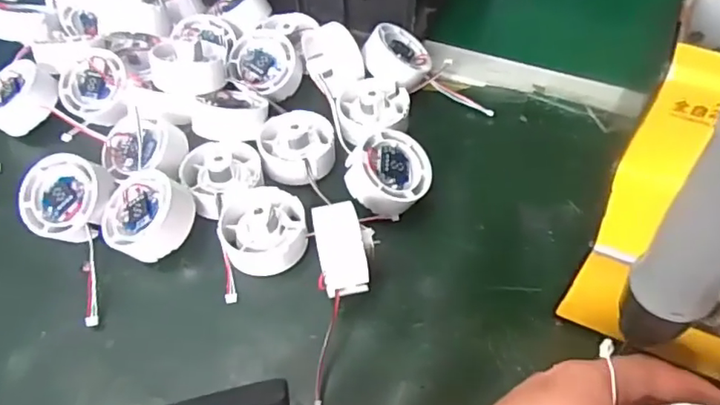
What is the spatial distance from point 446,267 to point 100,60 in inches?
11.86

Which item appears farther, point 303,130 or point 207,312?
point 303,130

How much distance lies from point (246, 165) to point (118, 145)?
89 mm

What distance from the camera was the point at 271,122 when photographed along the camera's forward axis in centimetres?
41.0

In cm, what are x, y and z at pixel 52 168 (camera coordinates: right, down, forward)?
(-20.6, -2.3, 37.3)

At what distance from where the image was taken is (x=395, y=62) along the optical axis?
0.43 m

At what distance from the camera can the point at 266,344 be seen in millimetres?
330

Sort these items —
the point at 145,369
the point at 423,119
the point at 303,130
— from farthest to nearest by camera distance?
the point at 423,119
the point at 303,130
the point at 145,369

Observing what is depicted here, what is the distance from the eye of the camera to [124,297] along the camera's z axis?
0.34 m

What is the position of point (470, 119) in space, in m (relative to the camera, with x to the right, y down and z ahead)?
(0.087, -0.065, 0.437)

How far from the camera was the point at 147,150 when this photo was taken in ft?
1.24

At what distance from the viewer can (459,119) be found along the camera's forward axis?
0.44 metres

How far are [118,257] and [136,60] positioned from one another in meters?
0.18

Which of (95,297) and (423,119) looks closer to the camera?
(95,297)

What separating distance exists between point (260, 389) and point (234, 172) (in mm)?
167

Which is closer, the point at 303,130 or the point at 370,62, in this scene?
the point at 303,130

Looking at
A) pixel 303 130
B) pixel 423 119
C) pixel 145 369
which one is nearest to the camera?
pixel 145 369

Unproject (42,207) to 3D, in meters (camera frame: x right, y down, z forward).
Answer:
(-0.204, 0.003, 0.359)

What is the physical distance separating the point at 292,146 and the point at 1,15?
0.29m

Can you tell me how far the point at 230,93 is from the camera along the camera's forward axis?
1.409 ft

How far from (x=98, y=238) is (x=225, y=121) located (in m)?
0.12

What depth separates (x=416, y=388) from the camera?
11.88 inches

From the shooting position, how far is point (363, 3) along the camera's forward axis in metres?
0.46
